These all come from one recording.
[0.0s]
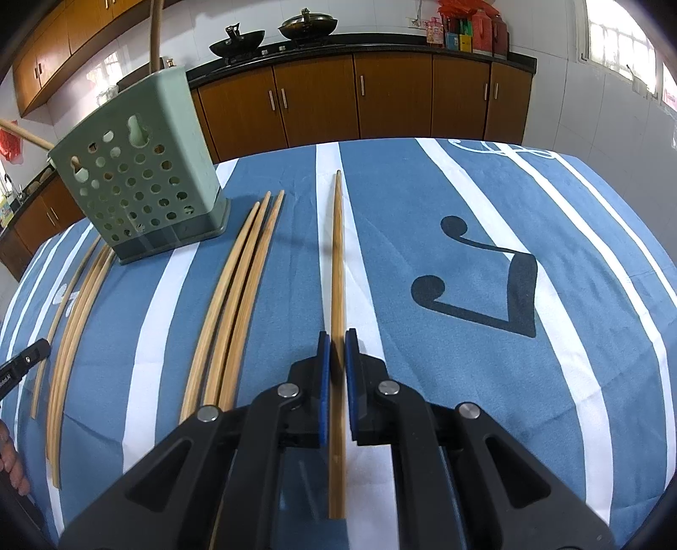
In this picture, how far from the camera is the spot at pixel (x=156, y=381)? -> about 4.7 inches
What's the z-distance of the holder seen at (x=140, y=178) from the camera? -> about 5.7 inches
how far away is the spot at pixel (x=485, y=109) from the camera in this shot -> about 44.1 inches
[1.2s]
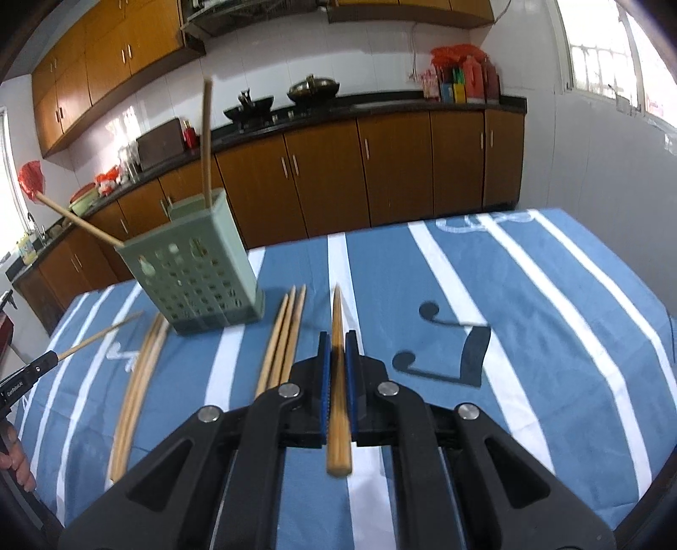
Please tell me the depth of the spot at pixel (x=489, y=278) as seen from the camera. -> about 11.2 inches
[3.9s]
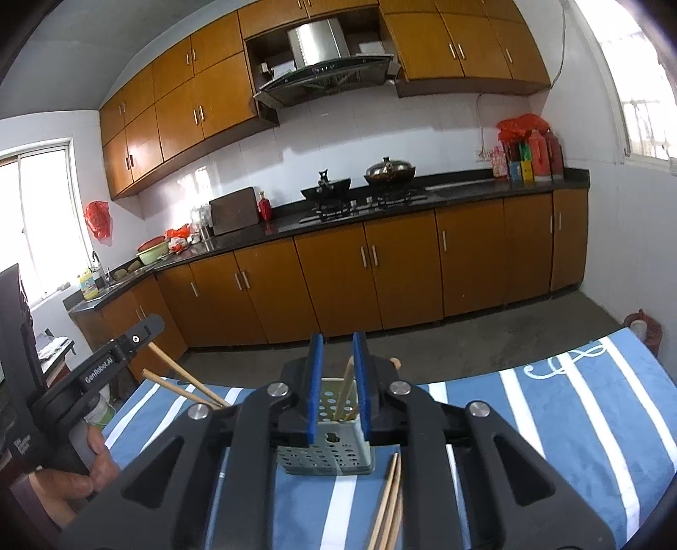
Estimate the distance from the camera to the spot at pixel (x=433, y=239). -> about 51.1 inches
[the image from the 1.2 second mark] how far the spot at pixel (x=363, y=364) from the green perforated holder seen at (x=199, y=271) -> about 8.3 inches
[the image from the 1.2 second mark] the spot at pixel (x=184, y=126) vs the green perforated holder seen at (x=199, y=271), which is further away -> the spot at pixel (x=184, y=126)
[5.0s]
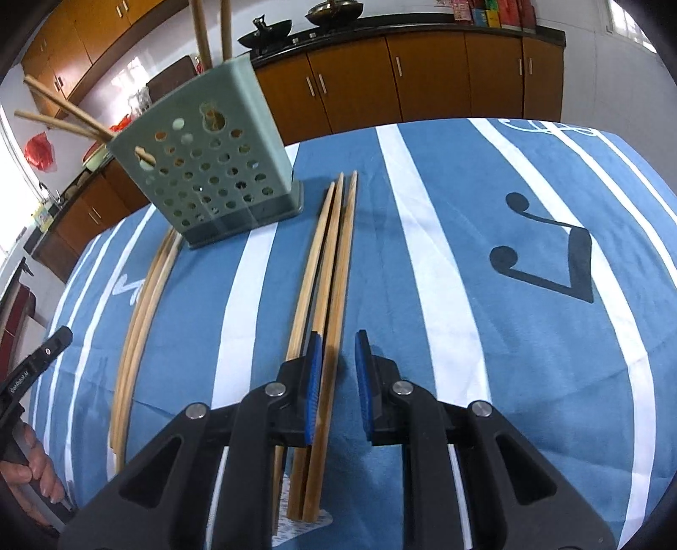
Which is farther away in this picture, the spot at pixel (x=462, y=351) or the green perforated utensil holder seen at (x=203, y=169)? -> the green perforated utensil holder seen at (x=203, y=169)
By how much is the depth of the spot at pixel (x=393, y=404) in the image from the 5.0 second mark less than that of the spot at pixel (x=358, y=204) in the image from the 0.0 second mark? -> 5.5 inches
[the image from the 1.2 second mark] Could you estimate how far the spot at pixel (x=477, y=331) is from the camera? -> about 9.0 inches
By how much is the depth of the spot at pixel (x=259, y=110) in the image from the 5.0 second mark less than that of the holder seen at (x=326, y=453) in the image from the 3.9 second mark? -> 3.8 inches
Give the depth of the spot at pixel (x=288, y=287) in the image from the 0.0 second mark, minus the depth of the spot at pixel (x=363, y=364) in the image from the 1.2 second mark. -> 2.5 inches
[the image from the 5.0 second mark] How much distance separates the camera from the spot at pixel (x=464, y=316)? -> about 5.2 inches
